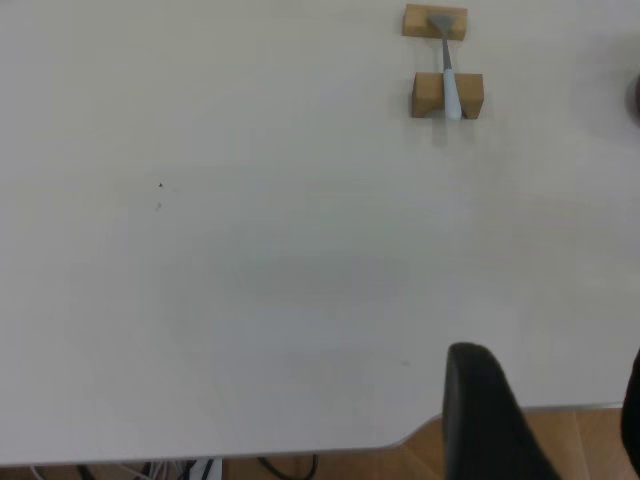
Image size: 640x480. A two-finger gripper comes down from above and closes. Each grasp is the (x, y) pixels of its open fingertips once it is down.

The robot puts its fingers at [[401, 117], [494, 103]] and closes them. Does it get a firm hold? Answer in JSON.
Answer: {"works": true}

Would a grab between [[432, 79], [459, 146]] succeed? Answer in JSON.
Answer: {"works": true}

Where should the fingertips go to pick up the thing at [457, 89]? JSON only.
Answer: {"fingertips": [[398, 102], [489, 121]]}

